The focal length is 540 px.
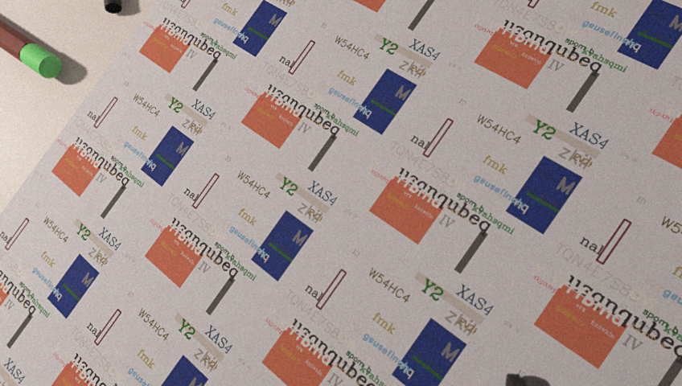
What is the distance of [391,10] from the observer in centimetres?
16.4

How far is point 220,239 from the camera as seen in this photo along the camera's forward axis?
0.533 feet

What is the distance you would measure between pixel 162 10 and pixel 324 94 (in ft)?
0.237

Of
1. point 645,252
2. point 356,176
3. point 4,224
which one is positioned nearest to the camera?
point 645,252

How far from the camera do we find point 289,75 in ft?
0.555

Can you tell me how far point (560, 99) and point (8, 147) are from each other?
187 mm

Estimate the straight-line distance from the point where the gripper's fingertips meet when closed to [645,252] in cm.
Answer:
9.7

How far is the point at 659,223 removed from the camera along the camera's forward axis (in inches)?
5.10

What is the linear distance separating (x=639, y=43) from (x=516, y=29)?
3.1 cm

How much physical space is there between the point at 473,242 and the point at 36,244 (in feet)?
0.470

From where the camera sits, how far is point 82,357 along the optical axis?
166 millimetres

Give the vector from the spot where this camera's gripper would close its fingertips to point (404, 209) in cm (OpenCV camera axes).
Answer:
(3.5, -3.1, 4.9)

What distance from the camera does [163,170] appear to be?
17.4 cm

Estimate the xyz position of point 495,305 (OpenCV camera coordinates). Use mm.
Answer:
(39, 28, 136)

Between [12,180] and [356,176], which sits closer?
[356,176]

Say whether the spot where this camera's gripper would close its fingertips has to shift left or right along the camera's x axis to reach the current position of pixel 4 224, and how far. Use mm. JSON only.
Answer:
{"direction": "left", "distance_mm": 100}

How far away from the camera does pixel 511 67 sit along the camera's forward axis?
14.9 centimetres

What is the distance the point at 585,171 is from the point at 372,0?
0.081m

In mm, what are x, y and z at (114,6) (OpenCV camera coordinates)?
(-83, -68, 197)

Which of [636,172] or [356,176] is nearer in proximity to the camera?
[636,172]

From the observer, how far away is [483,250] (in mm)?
140

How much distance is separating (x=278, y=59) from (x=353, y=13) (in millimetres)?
27

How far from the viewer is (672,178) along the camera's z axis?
131 mm

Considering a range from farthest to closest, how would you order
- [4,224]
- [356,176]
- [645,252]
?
[4,224]
[356,176]
[645,252]

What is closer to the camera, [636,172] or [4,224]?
[636,172]

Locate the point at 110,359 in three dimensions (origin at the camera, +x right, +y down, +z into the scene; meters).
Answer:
(-0.070, 0.050, 0.163)
